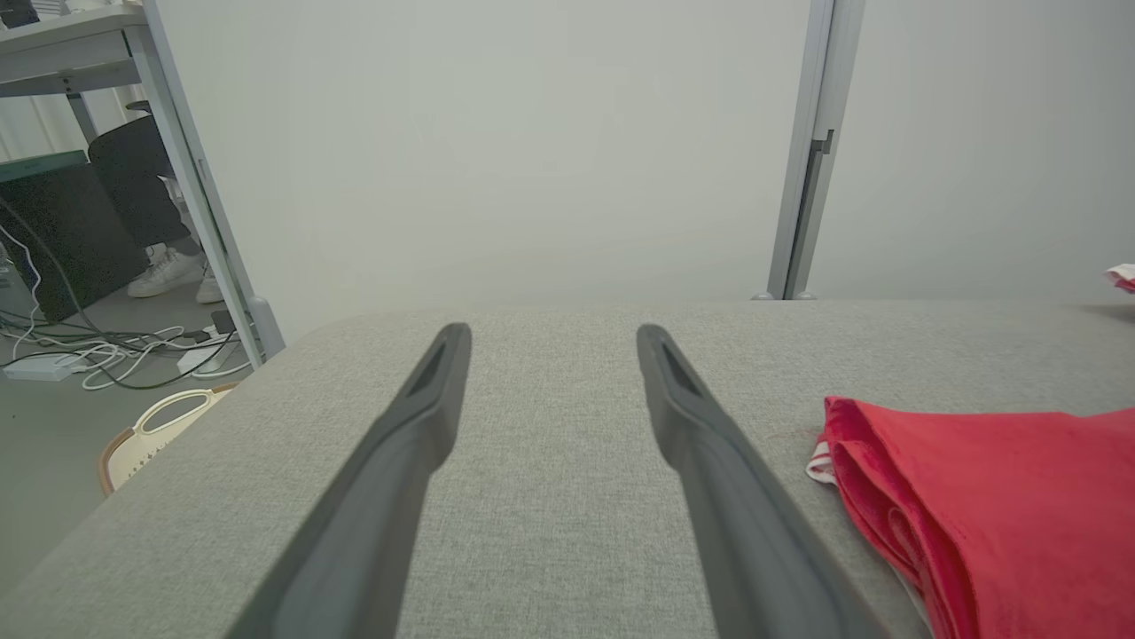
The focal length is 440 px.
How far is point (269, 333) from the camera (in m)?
0.931
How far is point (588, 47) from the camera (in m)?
0.626
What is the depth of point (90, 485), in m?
0.789
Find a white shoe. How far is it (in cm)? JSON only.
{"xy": [175, 269], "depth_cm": 164.8}
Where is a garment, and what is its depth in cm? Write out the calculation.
Location: (128, 152)
Edge pixels: (117, 128), (159, 242)
Size in pixels = √((159 - 117)² + (242 - 128)²) = 121 px
Physical size ≈ 40.6 cm
Distance from the camera = focal length × physical size / size in pixels = 440 × 40.6 / 121 = 147.6 cm
